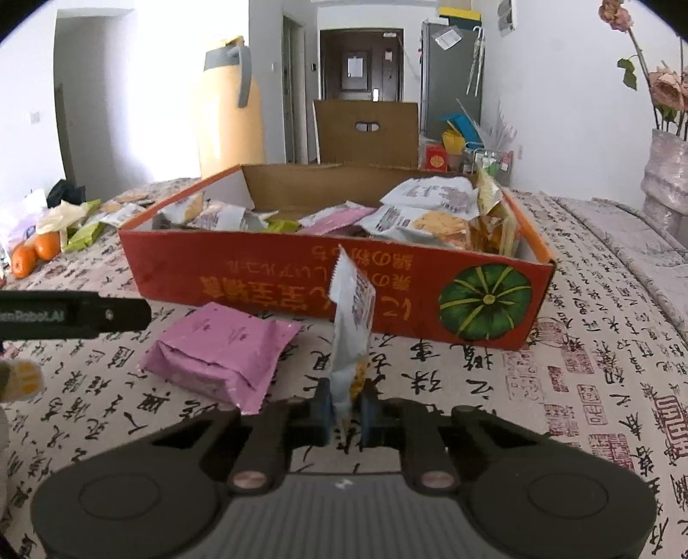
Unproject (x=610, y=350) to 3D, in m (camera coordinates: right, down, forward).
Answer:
(0.215, 0.032, 0.192)

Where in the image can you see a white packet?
(351, 327)

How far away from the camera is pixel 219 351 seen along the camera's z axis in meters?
0.173

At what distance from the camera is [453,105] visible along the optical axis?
2.365 meters

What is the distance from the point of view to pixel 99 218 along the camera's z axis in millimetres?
417

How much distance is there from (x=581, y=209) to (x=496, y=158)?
145.8 centimetres

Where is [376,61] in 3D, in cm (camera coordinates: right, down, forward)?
(42.9, -353.3, 352.0)

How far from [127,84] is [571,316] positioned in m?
3.881

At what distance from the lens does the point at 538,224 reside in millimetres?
410

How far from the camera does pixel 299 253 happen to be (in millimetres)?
188

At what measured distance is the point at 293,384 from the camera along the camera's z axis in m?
0.182

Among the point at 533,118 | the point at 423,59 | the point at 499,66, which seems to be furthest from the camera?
the point at 423,59

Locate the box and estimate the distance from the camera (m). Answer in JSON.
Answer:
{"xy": [275, 275], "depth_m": 0.203}

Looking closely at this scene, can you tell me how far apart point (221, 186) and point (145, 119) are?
3.271 metres

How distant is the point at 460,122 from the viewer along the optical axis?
7.084 feet

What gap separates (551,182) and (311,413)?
61.07 inches

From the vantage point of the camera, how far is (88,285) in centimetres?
27.8

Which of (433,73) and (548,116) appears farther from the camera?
(433,73)

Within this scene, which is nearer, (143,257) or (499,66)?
(143,257)
